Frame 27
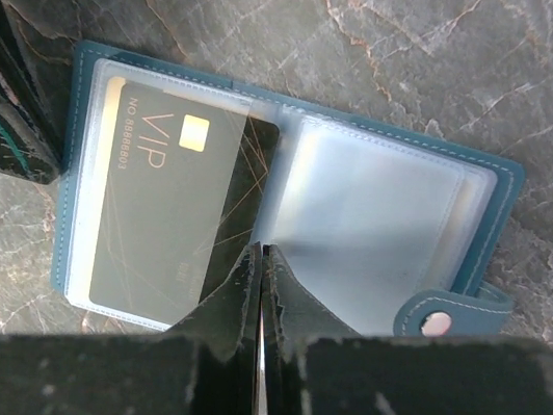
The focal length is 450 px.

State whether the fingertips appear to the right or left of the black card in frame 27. Right.
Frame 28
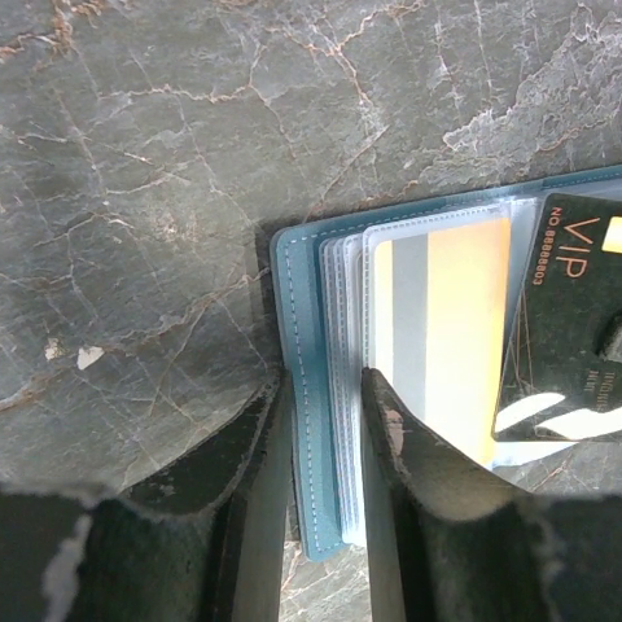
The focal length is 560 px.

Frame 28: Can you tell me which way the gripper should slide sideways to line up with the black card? Right.
